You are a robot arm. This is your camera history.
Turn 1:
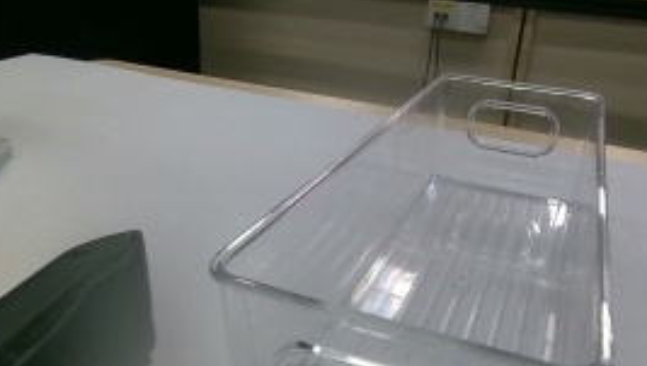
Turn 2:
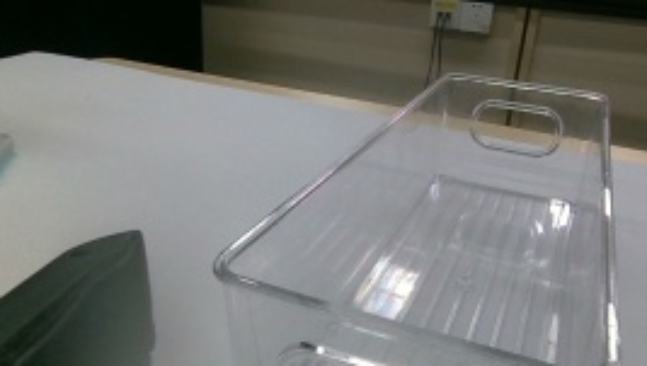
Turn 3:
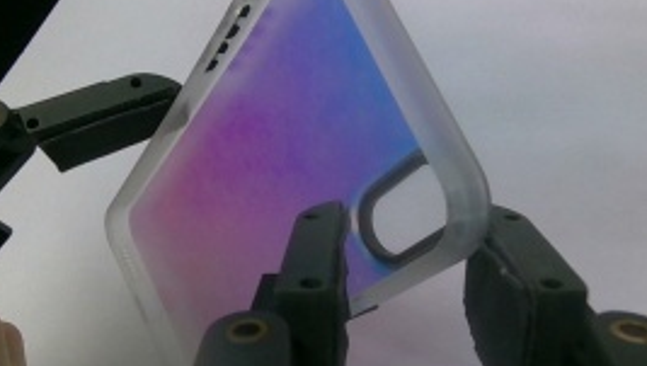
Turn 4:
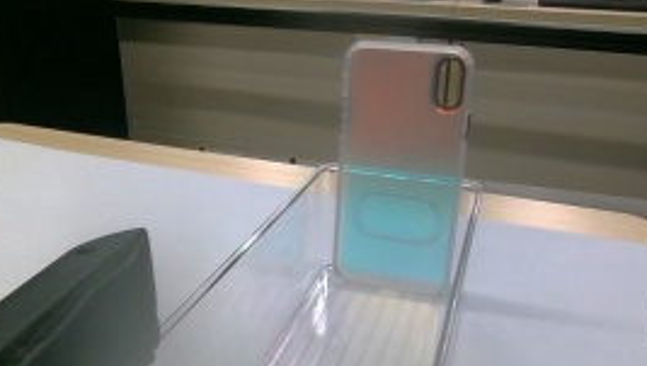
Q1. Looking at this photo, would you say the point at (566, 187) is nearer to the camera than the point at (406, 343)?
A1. Nope.

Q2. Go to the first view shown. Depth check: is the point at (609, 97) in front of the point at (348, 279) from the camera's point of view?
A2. Nope.

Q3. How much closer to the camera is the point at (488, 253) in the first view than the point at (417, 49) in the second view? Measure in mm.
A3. 1275 millimeters.

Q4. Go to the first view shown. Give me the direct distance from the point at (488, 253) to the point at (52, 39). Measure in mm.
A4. 1316 millimeters.

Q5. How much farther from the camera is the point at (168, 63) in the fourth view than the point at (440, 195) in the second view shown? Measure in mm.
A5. 1392 millimeters.

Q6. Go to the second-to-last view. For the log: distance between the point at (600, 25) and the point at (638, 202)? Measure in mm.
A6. 81 millimeters.

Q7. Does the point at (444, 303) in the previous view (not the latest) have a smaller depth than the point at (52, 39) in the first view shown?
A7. Yep.

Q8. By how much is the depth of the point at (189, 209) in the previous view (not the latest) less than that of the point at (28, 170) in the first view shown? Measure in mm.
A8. 208 millimeters.

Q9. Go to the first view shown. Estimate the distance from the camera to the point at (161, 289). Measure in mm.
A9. 252 millimeters.

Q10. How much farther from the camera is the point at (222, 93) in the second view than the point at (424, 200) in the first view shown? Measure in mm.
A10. 204 millimeters.

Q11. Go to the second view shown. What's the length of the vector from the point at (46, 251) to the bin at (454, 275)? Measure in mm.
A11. 210 millimeters.

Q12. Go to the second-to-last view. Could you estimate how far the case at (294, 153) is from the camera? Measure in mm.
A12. 124 millimeters.

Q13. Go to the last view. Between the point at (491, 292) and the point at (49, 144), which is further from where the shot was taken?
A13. The point at (49, 144).

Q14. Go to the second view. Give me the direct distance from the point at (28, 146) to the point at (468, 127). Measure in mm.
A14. 322 millimeters.

